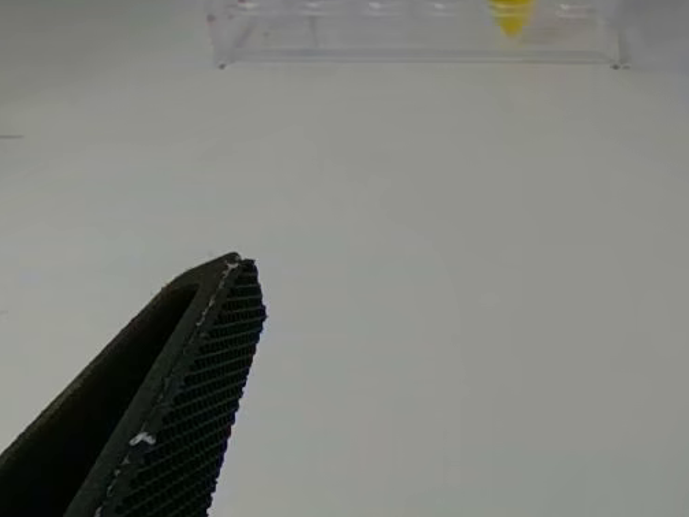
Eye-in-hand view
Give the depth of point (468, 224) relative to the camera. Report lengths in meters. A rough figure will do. 0.39 m
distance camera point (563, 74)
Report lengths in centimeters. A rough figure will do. 50 cm
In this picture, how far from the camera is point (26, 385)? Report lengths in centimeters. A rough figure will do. 33 cm
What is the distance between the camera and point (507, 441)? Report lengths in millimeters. 281 mm
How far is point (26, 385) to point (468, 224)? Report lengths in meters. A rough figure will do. 0.18 m
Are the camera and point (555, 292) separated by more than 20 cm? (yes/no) yes
